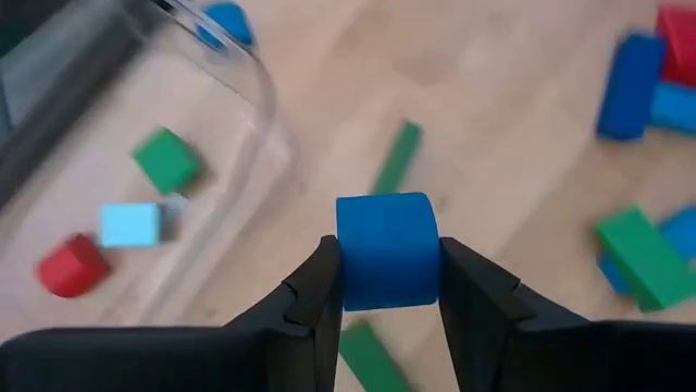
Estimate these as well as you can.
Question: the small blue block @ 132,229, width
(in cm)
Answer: 3.8 cm

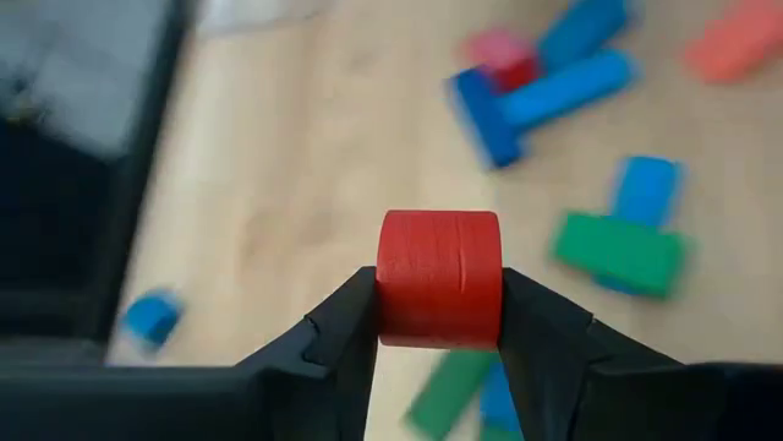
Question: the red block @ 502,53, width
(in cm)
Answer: 3.2 cm

